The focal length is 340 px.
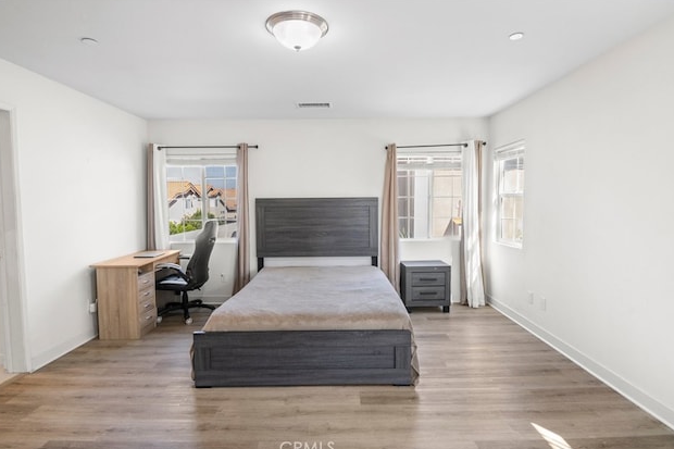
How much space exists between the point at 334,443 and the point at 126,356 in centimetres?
222

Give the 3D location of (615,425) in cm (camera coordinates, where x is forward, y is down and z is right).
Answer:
(204, 122, 169)

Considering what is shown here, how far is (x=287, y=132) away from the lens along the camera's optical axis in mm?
4477

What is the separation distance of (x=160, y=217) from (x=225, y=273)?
3.64 feet

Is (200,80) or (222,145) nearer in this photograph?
(200,80)

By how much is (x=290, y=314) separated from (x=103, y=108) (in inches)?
124

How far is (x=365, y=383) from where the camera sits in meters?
2.49

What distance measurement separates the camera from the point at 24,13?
1.93 meters

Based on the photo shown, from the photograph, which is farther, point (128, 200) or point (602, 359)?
point (128, 200)

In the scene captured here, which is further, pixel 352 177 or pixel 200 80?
pixel 352 177

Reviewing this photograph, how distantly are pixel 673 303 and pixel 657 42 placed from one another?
63.7 inches

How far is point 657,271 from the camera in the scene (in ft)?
7.02

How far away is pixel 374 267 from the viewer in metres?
4.25

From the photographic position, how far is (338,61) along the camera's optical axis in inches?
103

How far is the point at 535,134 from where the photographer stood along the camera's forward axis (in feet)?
11.4

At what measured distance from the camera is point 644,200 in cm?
222

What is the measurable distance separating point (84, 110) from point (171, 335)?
8.06 ft

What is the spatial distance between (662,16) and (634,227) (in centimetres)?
130

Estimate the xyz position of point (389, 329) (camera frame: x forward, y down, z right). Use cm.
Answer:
(250, 78, 39)

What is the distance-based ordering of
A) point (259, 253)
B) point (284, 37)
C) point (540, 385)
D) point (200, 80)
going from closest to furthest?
1. point (284, 37)
2. point (540, 385)
3. point (200, 80)
4. point (259, 253)

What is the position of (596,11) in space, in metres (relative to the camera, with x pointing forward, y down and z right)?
(1.95, -1.22, 1.49)

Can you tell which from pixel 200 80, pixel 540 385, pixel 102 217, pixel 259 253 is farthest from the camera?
pixel 259 253

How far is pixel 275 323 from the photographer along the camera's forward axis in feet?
8.24
